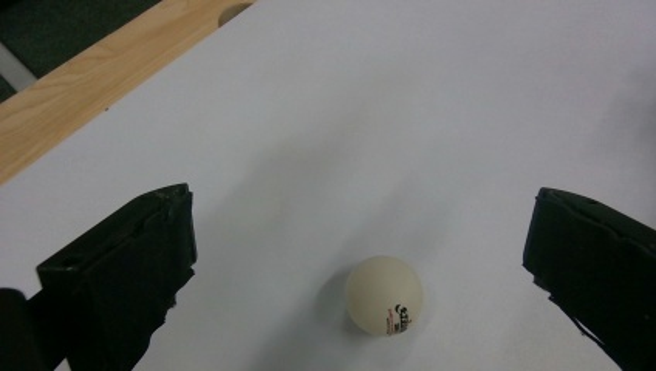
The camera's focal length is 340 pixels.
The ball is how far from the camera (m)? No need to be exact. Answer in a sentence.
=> The ball has a depth from the camera of 0.16 m.
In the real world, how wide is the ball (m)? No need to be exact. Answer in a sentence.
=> The width across the ball works out to 0.04 m.
